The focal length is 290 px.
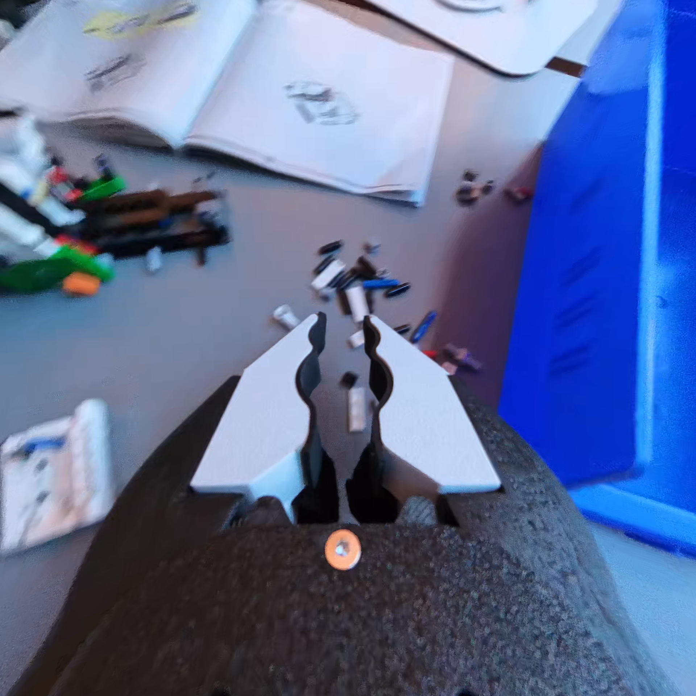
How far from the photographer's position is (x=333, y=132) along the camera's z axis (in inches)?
9.27

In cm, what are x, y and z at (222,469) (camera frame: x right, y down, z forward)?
(-2.9, 2.8, 6.7)

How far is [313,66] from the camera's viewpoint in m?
0.249

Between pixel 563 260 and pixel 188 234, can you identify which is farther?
pixel 188 234

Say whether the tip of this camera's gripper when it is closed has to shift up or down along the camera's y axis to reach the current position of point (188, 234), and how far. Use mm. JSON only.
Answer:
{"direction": "up", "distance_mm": 63}

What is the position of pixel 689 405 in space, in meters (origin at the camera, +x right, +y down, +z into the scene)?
(0.214, 0.036, 0.183)

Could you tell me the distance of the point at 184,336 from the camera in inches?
7.38

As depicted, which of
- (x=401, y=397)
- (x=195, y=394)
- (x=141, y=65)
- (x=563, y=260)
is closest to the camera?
(x=401, y=397)

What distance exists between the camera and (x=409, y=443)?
0.072m

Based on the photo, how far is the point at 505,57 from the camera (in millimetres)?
269

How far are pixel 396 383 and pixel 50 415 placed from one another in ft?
0.677

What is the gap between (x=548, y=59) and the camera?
276 millimetres

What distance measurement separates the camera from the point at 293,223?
0.704 feet

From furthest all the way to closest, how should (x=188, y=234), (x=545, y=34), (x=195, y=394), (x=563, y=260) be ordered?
(x=545, y=34)
(x=188, y=234)
(x=195, y=394)
(x=563, y=260)

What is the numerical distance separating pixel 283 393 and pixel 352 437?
96 millimetres

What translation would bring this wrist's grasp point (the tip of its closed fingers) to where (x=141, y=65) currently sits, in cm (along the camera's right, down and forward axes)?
(-15.9, -20.3, 7.3)

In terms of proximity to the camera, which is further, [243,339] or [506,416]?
[243,339]

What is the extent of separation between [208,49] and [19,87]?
0.155m

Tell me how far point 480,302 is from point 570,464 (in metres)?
0.124

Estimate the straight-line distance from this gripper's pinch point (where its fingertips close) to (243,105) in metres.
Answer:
0.208

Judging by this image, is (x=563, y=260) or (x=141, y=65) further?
(x=141, y=65)

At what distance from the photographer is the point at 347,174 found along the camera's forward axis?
0.226m

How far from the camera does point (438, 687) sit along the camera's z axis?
0.037 m

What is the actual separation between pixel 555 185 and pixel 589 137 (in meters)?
0.030

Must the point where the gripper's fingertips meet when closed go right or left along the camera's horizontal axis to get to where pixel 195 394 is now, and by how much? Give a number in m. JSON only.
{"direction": "left", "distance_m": 0.092}

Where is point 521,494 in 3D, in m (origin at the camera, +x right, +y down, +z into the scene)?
(0.036, 0.031, 0.061)

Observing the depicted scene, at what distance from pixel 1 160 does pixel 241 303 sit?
0.452 ft
